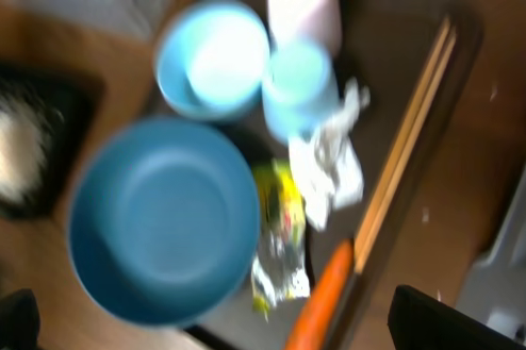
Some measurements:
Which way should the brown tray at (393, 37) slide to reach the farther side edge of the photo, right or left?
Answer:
Left.
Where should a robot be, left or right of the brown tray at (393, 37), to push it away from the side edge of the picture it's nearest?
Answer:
Right.
